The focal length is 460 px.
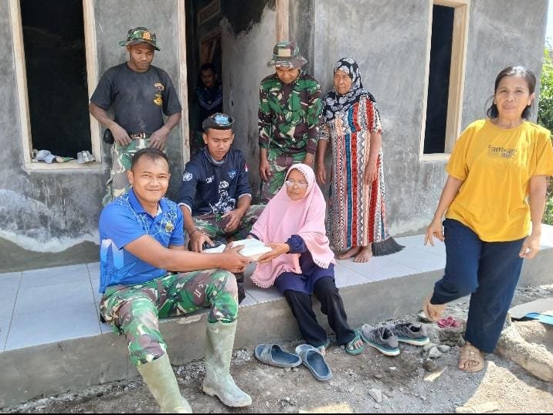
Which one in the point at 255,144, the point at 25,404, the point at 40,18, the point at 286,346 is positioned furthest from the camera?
the point at 40,18

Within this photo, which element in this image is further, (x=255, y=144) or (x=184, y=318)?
(x=255, y=144)

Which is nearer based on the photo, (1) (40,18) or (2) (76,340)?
(2) (76,340)

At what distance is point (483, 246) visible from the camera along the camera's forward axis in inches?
108

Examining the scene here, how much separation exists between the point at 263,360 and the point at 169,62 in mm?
2595

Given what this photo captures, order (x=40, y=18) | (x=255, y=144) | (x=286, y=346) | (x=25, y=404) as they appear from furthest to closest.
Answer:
(x=40, y=18)
(x=255, y=144)
(x=286, y=346)
(x=25, y=404)

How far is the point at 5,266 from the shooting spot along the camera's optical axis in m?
3.63

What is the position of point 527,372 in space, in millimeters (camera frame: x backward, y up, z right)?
(-2900, -1052, 1595)

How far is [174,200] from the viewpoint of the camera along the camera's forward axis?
162 inches

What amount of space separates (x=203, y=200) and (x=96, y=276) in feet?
3.31

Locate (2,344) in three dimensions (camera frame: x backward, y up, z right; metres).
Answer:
(-2.40, -0.72, -1.44)

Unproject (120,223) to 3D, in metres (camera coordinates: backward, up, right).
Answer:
(-2.27, -0.08, -0.77)

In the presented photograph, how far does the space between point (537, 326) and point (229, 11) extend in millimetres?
4630

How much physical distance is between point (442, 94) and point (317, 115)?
2.15m

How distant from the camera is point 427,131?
5.46 meters

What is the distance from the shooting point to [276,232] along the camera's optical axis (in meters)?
3.24

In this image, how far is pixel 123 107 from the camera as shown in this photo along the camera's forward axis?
3.61 m

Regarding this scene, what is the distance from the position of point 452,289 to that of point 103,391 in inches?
82.0

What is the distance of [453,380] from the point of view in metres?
2.80

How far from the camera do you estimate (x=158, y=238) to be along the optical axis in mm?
2499

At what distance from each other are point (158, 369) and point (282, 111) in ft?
8.34

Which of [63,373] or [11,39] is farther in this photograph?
[11,39]

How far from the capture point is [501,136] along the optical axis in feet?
8.47
